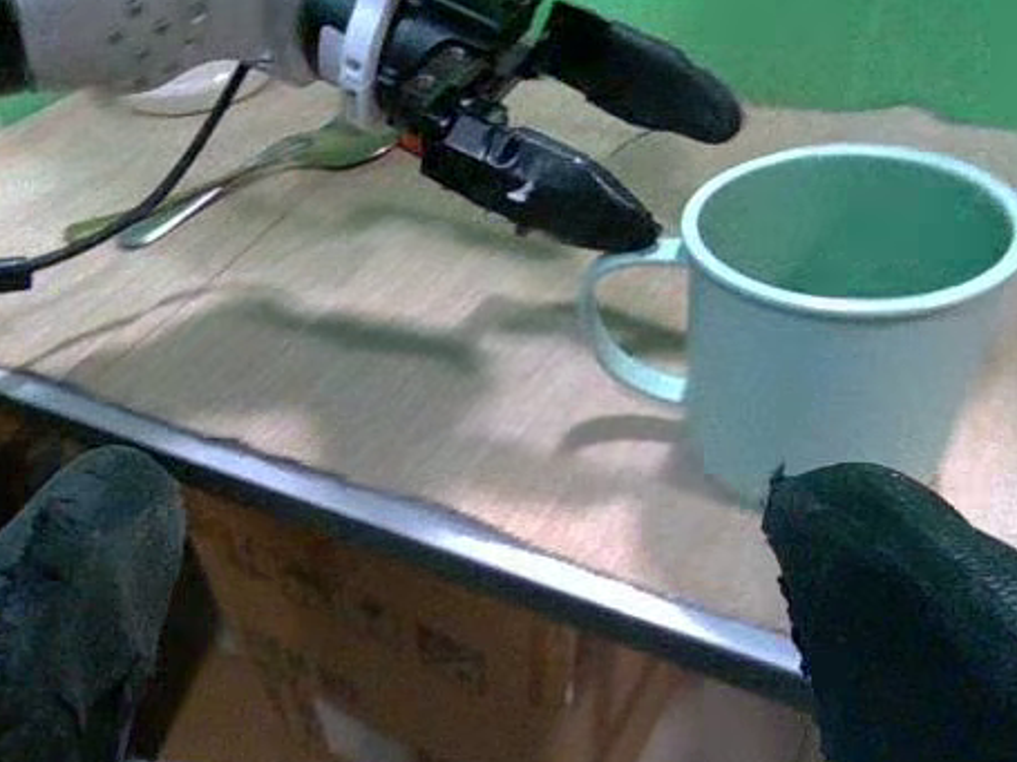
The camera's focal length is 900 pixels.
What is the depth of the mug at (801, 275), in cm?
26.5
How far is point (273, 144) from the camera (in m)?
0.514
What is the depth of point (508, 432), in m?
0.321
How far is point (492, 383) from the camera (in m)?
0.341
